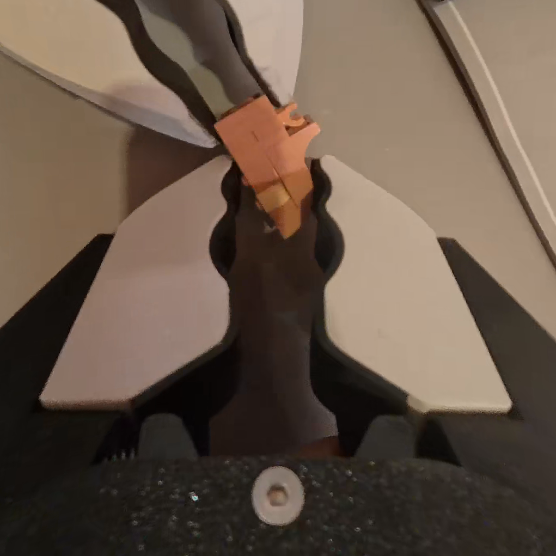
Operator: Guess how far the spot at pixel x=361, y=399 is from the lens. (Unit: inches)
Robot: 2.9
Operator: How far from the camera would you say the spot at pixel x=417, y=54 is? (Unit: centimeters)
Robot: 15.0
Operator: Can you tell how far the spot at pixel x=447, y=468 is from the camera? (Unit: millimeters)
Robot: 58
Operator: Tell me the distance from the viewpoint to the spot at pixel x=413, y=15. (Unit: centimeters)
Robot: 14.9
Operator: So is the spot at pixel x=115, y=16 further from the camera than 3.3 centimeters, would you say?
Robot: Yes
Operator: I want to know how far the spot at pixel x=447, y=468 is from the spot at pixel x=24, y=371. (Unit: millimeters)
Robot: 60
